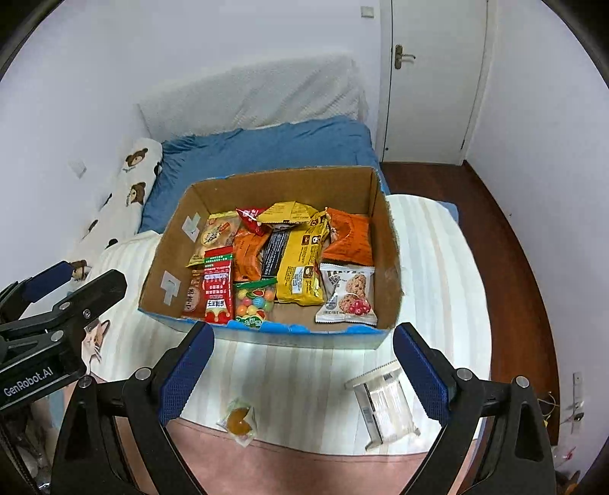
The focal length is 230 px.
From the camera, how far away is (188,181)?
1166 millimetres

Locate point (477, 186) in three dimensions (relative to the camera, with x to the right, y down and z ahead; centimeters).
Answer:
(154.7, -64.1, 159.8)

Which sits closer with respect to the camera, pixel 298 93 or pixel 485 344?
pixel 485 344

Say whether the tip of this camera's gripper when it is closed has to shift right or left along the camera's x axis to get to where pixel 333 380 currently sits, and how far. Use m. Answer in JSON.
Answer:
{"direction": "right", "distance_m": 0.041}

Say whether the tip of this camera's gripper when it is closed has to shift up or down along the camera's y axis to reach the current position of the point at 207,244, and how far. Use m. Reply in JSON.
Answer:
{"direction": "up", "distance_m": 0.061}

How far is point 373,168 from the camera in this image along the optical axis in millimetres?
338

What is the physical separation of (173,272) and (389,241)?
0.341 metres

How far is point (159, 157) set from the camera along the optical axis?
122.2 centimetres

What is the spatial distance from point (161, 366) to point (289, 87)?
1.620m

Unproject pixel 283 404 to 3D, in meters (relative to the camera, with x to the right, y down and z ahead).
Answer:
(-0.028, 0.207, 0.284)

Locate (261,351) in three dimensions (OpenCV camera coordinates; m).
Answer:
(-0.062, 0.139, 0.327)

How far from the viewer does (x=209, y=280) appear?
1.172 feet

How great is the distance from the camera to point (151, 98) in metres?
1.124

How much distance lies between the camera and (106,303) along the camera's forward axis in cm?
9.6

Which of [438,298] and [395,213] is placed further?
[395,213]

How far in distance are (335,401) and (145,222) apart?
3.996 feet

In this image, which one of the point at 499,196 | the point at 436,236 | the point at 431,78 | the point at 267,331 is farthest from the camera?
the point at 499,196

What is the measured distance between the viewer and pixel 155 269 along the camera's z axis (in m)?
0.316

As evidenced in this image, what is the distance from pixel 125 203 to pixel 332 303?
129.0 cm

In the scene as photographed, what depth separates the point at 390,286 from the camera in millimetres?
270

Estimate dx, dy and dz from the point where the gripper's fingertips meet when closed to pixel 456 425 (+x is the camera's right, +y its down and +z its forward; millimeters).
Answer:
(44, 13, -85)

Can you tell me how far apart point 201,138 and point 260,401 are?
163.9 cm

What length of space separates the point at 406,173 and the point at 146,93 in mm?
2134

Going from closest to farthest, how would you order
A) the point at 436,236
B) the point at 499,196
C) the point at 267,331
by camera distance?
the point at 267,331, the point at 436,236, the point at 499,196

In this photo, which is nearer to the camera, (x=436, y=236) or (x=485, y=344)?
(x=485, y=344)

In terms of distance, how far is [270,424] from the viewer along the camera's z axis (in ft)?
0.891

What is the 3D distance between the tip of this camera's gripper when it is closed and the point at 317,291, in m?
0.199
